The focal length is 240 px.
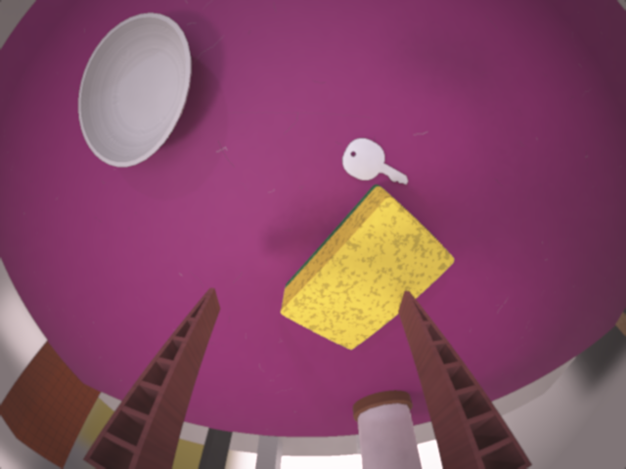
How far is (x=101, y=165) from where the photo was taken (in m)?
0.153

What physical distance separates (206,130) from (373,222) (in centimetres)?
12.6

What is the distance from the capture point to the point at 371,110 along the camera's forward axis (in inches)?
5.55

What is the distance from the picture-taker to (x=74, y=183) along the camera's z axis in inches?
6.24

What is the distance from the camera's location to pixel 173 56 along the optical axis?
116 mm

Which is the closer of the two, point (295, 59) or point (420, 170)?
point (295, 59)

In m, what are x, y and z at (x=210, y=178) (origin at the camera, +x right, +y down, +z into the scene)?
(-0.074, -0.041, 0.161)

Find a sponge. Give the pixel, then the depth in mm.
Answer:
(364, 271), 149 mm

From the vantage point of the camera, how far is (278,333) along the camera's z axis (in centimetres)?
22.5

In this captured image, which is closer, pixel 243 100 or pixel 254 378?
pixel 243 100

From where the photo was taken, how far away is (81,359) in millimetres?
319

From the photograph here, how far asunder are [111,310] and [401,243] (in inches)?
13.38

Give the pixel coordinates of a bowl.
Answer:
[134, 89]

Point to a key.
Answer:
(368, 161)

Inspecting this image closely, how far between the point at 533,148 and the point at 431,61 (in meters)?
0.121

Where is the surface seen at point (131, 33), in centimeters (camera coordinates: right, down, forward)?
(-12.8, -14.2, 9.4)

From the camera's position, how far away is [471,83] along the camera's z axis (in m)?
0.126

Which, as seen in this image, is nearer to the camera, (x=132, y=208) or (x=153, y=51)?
(x=153, y=51)

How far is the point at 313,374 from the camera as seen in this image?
0.256m

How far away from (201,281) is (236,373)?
147mm
